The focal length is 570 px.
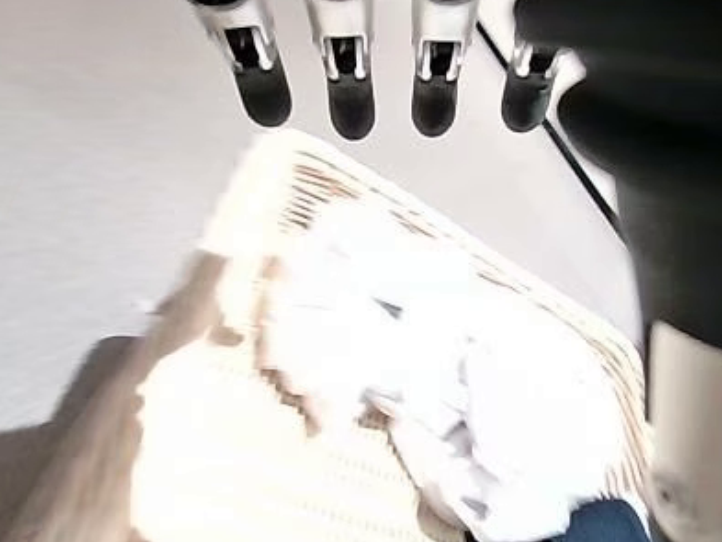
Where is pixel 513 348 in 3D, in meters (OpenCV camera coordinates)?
(0.093, 0.047, 0.349)

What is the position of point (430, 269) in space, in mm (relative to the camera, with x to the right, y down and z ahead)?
(43, -1, 349)

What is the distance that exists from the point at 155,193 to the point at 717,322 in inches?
12.32

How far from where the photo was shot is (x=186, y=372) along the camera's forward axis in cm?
25.5

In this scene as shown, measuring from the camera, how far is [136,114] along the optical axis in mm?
347

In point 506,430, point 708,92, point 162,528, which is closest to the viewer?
point 708,92

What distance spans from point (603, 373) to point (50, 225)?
0.35 m

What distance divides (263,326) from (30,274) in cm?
11.1

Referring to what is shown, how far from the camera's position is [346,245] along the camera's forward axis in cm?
32.9

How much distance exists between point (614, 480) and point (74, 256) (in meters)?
0.34

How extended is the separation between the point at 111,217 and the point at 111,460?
0.15 metres

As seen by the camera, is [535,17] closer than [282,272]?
Yes

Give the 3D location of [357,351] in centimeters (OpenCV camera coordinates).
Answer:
(-0.2, 4.4, 30.8)

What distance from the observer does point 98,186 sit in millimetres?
313

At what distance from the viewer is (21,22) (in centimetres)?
32.9

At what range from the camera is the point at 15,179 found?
289mm

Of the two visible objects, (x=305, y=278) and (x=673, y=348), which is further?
(x=305, y=278)

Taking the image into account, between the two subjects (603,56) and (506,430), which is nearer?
(603,56)

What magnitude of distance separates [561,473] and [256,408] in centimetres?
17.9

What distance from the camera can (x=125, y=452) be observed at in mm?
214

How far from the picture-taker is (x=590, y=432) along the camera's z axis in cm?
35.0

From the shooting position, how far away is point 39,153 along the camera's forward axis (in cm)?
30.2

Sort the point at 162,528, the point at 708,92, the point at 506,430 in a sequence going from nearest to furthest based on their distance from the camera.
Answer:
1. the point at 708,92
2. the point at 162,528
3. the point at 506,430
